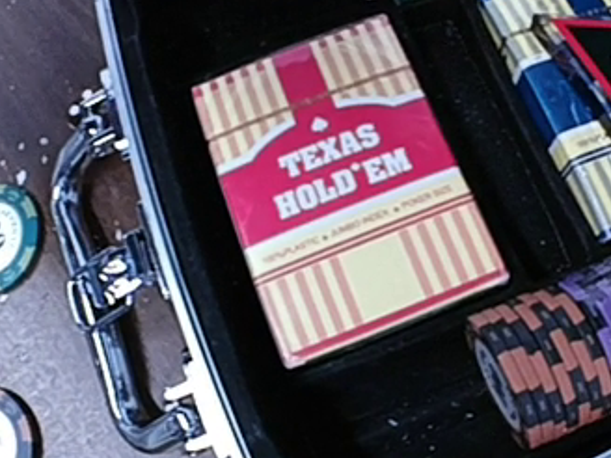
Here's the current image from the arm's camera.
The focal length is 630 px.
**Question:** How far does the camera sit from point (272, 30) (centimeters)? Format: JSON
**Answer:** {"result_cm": 21.8}

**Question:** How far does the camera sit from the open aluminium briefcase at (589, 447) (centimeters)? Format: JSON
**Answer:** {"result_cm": 14.6}

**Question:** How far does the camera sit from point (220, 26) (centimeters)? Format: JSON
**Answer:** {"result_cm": 22.1}

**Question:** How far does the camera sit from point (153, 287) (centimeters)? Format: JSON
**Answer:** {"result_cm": 20.2}

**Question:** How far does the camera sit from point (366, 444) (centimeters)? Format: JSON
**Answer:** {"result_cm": 17.7}

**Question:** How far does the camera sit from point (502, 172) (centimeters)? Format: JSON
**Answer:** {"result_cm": 19.4}

